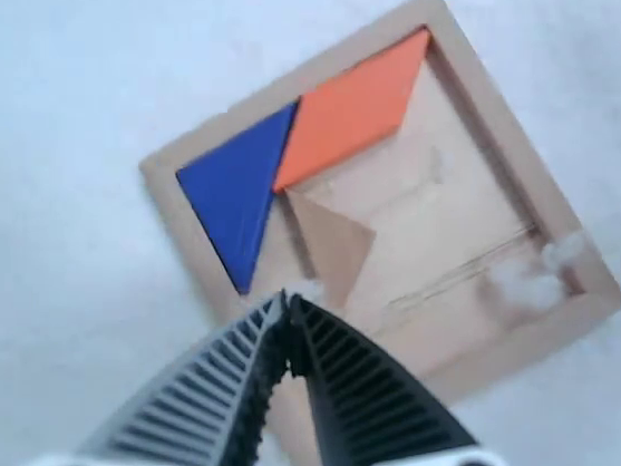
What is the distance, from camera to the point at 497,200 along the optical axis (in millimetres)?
171

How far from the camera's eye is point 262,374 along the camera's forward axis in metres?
0.106

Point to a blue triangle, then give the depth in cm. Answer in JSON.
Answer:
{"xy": [233, 191], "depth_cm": 17.6}

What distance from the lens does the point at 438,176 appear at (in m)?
0.172

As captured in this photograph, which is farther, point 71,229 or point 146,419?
point 71,229

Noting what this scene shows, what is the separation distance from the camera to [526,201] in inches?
6.63

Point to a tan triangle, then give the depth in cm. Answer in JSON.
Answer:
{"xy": [335, 248], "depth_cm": 17.6}

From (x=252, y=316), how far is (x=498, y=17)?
13.3 cm

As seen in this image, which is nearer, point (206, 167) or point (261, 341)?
point (261, 341)

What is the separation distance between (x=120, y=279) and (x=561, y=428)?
0.160m

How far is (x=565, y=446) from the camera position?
0.544 ft

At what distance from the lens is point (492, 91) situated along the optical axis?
0.169 meters

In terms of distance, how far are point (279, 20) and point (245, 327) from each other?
115 millimetres

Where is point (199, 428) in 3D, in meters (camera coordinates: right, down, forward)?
(-0.019, 0.033, 0.087)

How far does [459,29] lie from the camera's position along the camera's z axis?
0.170 metres

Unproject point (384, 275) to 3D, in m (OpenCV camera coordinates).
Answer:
(0.026, 0.015, 0.174)

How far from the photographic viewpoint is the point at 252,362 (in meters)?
0.103

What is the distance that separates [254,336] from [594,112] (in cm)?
13.8

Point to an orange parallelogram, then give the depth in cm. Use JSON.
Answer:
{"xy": [357, 103], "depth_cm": 17.4}
